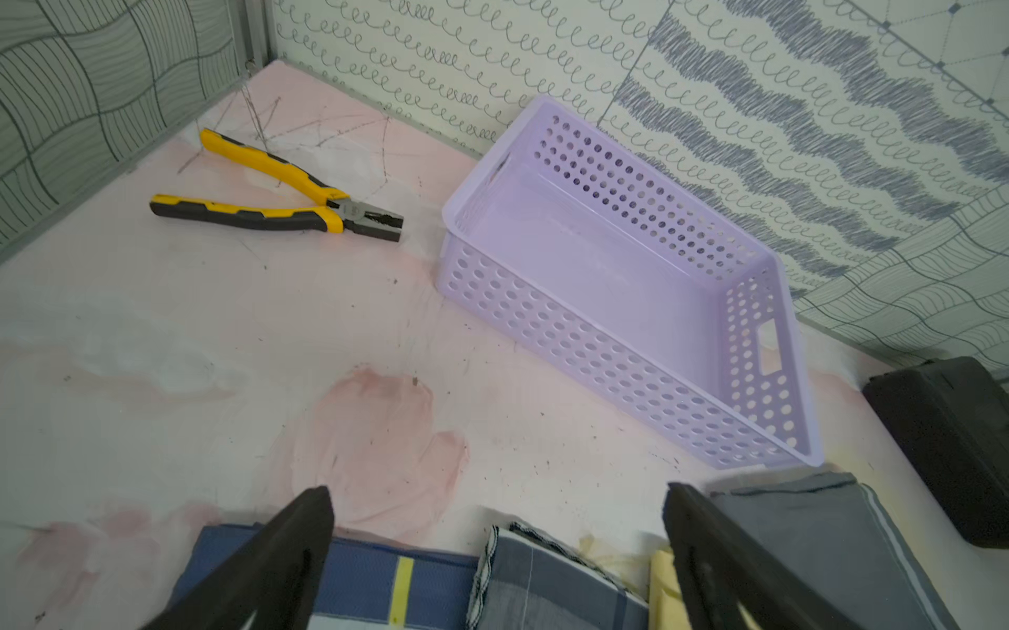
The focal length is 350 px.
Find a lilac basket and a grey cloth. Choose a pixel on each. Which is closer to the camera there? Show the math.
Lilac basket: pixel (590, 259), depth ≈ 40.9 cm
Grey cloth: pixel (817, 519), depth ≈ 32.8 cm
Compare the depths: 32.8 < 40.9
Answer: grey cloth
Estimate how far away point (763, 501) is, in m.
0.314
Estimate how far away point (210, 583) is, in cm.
6.4
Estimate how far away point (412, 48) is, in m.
0.378
